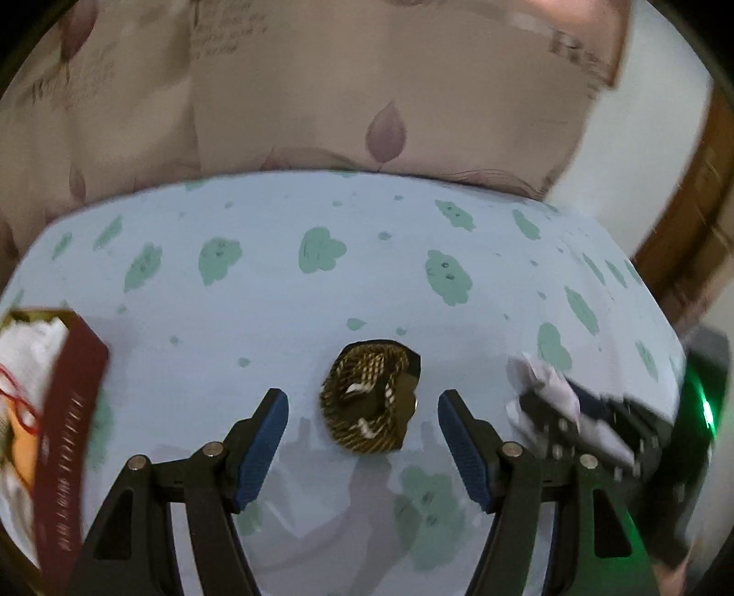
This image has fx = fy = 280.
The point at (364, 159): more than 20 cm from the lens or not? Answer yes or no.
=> yes
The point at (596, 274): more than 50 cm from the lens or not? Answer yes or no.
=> no
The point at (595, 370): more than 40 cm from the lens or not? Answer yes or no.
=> no
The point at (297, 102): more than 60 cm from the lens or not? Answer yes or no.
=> no
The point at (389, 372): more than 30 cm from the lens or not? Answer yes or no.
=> no
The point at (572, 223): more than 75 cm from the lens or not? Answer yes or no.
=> no
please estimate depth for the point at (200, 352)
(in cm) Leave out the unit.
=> 17.7
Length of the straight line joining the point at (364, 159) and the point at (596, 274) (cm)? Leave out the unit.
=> 38.2
